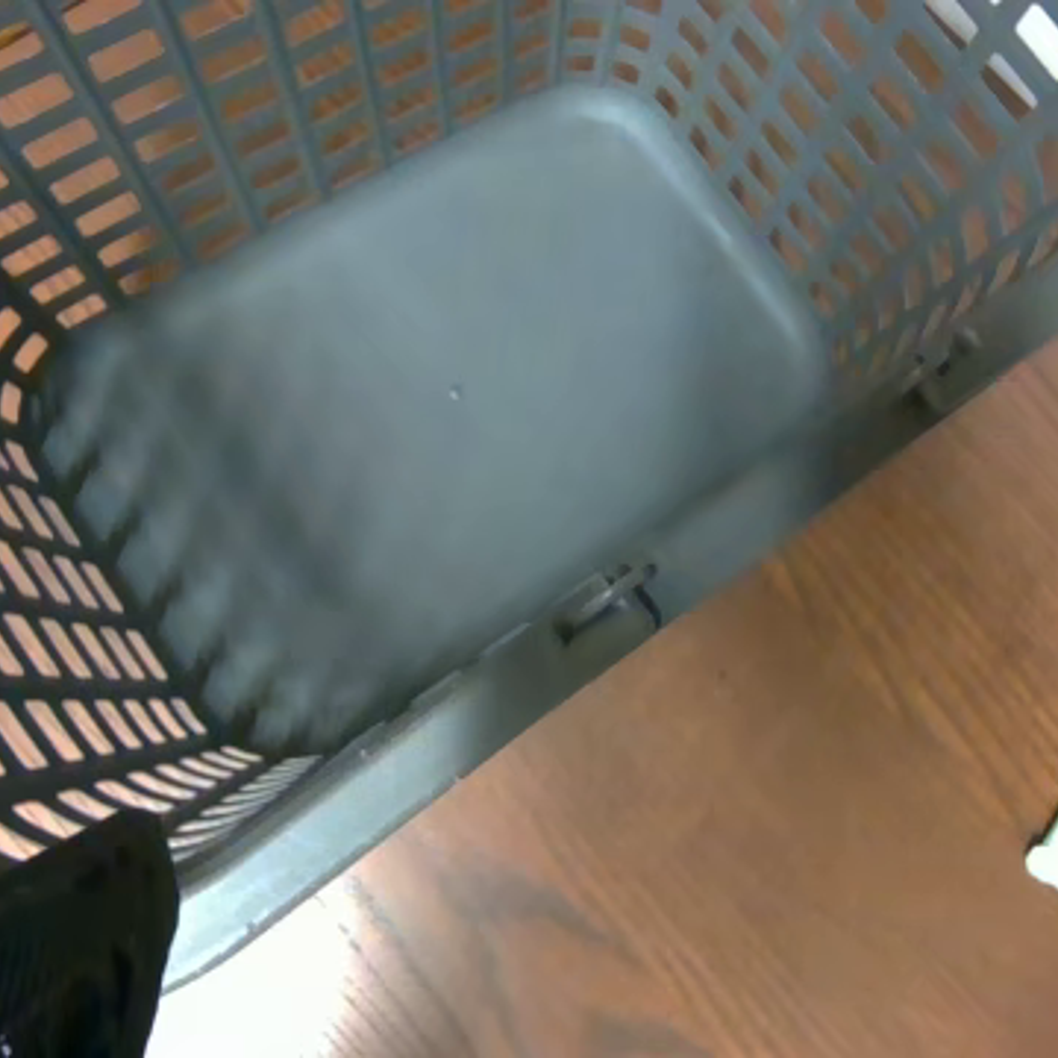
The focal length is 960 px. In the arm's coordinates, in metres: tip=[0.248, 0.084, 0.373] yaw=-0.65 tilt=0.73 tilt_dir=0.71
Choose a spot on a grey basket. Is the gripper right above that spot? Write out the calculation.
Grey basket: pixel (186, 553)
Where the gripper would land: (477, 794)
Offset right in the picture ≈ -0.146 m
Offset up in the picture ≈ 0.110 m
Picture right, in the arm's axes = (cos(yaw), sin(yaw)) = (cos(-0.65), sin(-0.65)) = (0.796, -0.605)
Picture up, in the arm's axes = (-sin(yaw), cos(yaw)) = (0.605, 0.796)
Move = offset right × picture right + offset up × picture up = -0.146 × (0.796, -0.605) + 0.110 × (0.605, 0.796) = (-0.050, 0.176) m
New position = tip + move = (0.248, 0.084) + (-0.050, 0.176) = (0.198, 0.260) m
Distance to move = √((-0.050)² + 0.176²) = 0.183 m
Lined up (within 0.02 m)? 0.183 ≥ 0.02, so no
